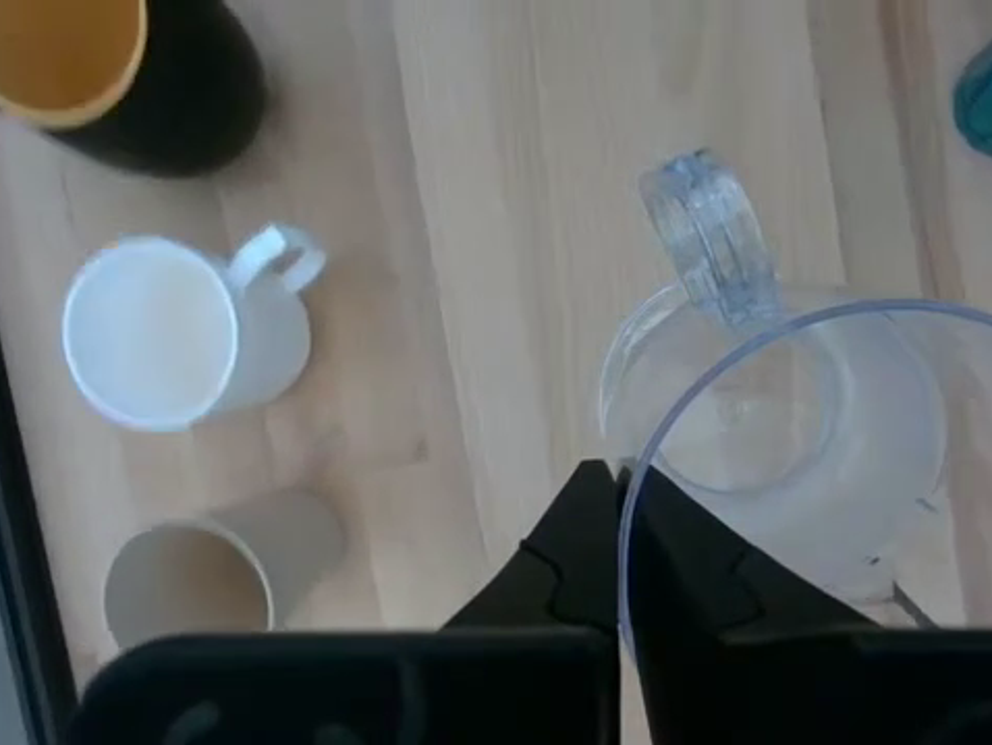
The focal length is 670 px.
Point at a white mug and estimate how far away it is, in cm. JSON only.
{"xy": [183, 322], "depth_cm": 30.8}
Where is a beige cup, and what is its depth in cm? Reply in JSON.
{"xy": [210, 573], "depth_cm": 33.4}
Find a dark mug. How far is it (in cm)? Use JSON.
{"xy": [127, 73], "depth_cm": 28.3}
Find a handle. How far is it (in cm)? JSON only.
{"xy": [281, 239], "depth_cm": 31.3}
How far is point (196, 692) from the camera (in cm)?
3.6
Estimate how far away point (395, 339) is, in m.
0.39
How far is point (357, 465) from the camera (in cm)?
40.0
